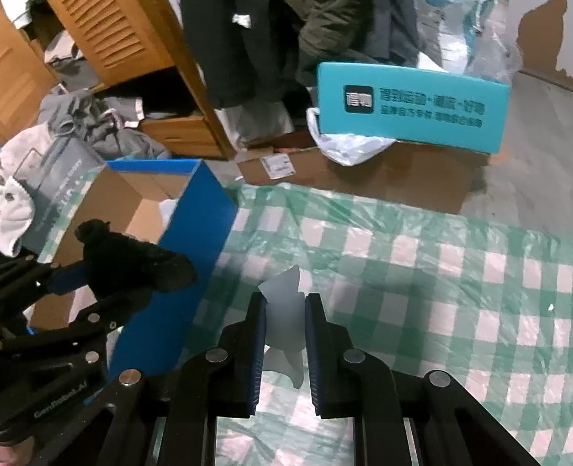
Which object, the spot at pixel column 288, row 168 or the spot at pixel column 363, row 115, has more distance to the camera? Reply in plain English.
Answer: The more distant is the spot at pixel column 288, row 168.
Estimate the true distance between the spot at pixel column 335, row 140 and the spot at pixel column 288, row 168. Reply in plain English.
Answer: 281 mm or so.
does the spot at pixel column 290, row 441 exceed 100 mm in distance from the camera
(yes/no)
Answer: yes
Less than 900 mm between the lens and the spot at pixel column 86, row 302? (yes/no)
Answer: yes
